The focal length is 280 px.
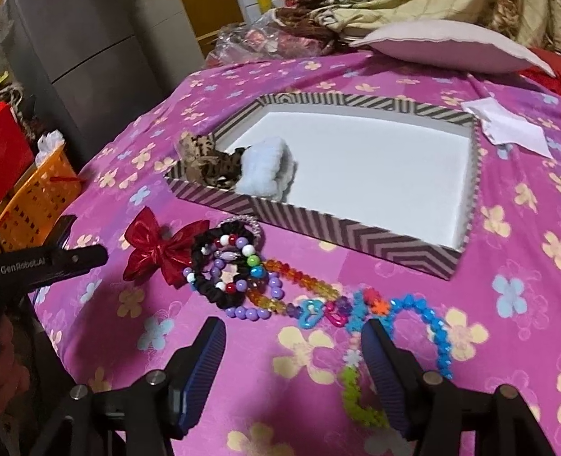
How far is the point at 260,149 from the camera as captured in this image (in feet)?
0.918

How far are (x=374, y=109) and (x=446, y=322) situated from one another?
11.52 inches

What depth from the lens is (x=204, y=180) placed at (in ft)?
0.936

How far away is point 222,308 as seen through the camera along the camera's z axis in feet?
0.667

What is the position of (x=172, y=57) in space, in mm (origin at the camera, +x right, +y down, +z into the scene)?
(-690, -1097, 1418)

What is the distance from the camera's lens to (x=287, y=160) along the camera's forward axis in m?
0.292

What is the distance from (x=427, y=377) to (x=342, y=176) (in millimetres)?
240

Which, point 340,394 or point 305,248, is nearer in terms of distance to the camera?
point 340,394

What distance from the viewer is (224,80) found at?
27.45 inches

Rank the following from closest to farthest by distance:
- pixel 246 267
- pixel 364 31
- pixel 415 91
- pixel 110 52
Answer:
pixel 246 267
pixel 415 91
pixel 364 31
pixel 110 52

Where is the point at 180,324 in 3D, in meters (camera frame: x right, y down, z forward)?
(-0.086, 0.081, 0.215)

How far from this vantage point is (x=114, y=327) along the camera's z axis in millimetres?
229

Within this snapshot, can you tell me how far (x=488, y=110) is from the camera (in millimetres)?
290

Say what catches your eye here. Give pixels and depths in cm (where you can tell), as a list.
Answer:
- black beaded scrunchie [218,268]: 22.7 cm
- striped box [348,232]: 20.2 cm
- leopard-print scrunchie [202,160]
- pink flowered bedspread [551,304]

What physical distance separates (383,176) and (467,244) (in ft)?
0.375

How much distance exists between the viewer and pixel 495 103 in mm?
303

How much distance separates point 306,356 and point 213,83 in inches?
29.69

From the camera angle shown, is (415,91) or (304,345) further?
(415,91)
